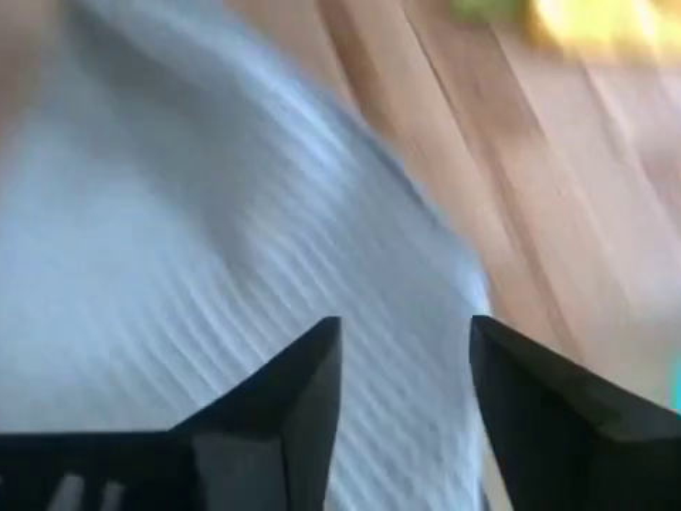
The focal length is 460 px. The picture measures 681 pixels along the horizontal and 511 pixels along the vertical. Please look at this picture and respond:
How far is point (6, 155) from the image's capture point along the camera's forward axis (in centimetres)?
18.2

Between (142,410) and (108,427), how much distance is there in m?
0.011

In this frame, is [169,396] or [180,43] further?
[180,43]

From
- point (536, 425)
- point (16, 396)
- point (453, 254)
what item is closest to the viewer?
point (536, 425)

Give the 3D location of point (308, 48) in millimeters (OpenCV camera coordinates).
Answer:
(-15, -98, 218)

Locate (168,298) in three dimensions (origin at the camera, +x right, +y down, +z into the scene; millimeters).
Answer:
(-63, 16, 171)

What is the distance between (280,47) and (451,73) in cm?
8.4

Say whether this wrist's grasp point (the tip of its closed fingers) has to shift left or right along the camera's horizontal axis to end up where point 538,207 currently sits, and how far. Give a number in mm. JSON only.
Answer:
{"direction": "right", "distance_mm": 74}

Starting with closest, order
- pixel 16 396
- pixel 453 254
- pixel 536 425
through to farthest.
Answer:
pixel 536 425
pixel 16 396
pixel 453 254

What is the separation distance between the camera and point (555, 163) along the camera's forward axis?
215 millimetres

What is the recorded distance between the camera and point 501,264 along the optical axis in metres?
0.193

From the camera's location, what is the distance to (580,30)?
244mm

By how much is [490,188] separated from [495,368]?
0.136 metres

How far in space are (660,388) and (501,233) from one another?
92 mm

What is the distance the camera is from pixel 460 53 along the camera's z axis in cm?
23.0

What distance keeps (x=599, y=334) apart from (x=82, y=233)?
210 mm

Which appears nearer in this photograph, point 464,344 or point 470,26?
point 464,344

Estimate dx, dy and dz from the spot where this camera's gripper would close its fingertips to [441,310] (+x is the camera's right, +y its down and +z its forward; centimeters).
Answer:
(2.4, 0.3, 7.5)

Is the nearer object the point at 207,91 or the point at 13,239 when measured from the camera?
the point at 13,239

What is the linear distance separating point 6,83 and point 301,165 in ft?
0.403

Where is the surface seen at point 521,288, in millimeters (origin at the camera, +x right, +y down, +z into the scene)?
(77, 14, 191)

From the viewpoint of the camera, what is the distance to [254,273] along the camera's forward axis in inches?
7.03

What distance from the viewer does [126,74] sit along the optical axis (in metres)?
0.201

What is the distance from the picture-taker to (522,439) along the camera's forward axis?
77 mm

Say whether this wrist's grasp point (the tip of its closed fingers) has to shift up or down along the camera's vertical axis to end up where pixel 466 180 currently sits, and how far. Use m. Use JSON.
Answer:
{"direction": "up", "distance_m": 0.052}

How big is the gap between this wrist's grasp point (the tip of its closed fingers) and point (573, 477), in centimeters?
5.1

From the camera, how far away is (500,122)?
0.219 m
